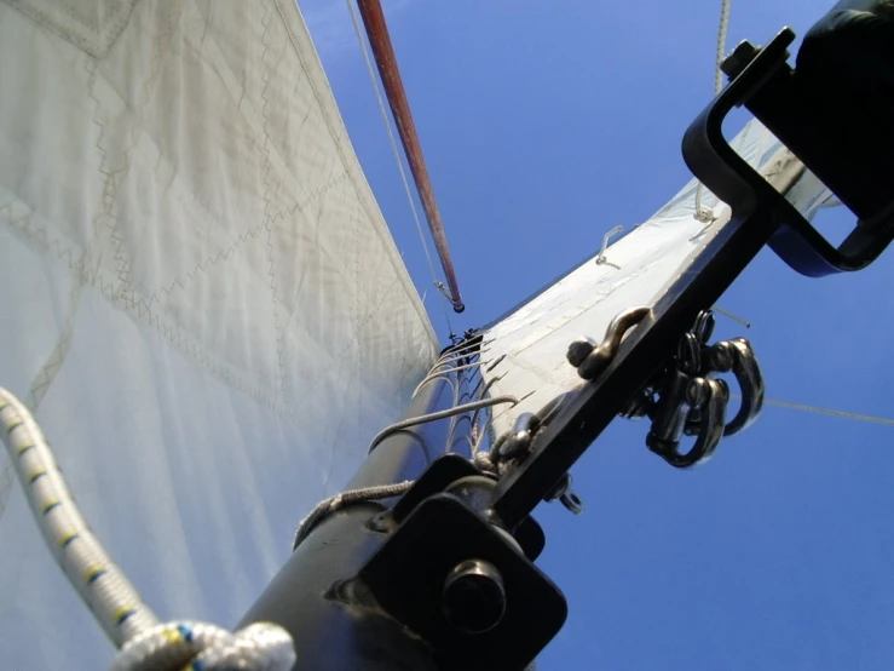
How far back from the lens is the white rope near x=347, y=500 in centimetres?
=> 60.0 cm
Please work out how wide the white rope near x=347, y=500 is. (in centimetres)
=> 0.9 cm
